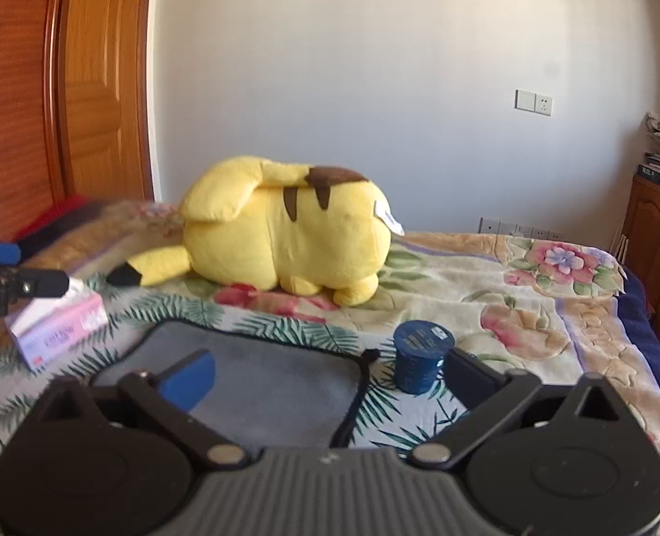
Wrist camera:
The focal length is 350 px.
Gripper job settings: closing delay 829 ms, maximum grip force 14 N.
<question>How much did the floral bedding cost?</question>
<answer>I can't tell what the bedding cost from a photo.</answer>
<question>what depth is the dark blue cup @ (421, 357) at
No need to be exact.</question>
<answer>It's roughly 334 mm from the lens.</answer>
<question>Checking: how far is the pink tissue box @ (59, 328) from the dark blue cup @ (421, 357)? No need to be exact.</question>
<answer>About 453 mm apart.</answer>
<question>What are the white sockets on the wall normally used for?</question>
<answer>Plugging in electrical devices.</answer>
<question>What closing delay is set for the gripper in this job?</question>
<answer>The closing delay is set to 829 ms.</answer>
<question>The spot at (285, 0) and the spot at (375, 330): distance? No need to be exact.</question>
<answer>It comes to 1471 mm.</answer>
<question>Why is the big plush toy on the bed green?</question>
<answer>The big plush toy is actually yellow, with some brown markings.</answer>
